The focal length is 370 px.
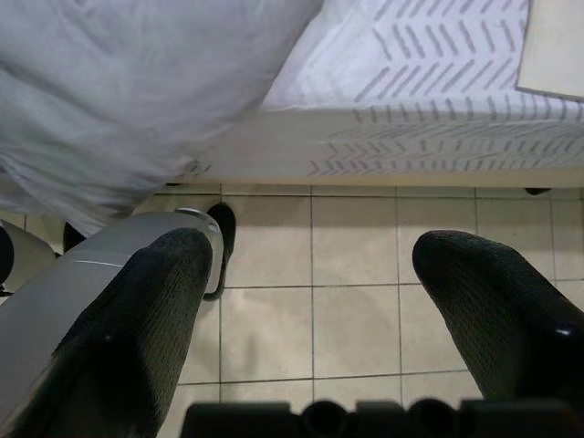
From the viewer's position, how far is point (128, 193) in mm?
335

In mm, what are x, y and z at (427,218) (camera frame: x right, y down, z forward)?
(291, 6, 800)

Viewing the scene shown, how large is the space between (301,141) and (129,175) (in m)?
0.177

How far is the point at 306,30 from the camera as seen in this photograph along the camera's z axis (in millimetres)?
315

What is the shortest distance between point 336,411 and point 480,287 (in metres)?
0.041

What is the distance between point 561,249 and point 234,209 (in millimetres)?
754

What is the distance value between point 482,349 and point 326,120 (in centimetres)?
30.4

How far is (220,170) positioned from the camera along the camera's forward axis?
0.467m

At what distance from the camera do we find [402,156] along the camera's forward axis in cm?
45.8

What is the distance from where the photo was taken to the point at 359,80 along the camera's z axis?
332 mm

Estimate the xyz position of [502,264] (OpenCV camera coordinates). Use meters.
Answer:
(0.042, 0.010, 0.074)

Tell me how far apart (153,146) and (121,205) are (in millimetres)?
102

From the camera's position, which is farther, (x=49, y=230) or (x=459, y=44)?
(x=49, y=230)

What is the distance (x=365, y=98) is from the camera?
338 mm

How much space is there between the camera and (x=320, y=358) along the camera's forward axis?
0.753 metres

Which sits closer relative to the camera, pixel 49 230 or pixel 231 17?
pixel 231 17

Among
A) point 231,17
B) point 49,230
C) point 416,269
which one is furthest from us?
point 49,230

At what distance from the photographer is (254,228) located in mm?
738

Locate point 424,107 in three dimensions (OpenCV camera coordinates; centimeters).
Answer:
(12.5, -10.3, 35.1)

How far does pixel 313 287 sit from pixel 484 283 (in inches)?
27.35

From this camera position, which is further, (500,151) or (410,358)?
(410,358)

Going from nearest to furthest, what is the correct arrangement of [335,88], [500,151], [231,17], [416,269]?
[416,269], [231,17], [335,88], [500,151]

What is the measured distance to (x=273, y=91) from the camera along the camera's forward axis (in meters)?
0.317
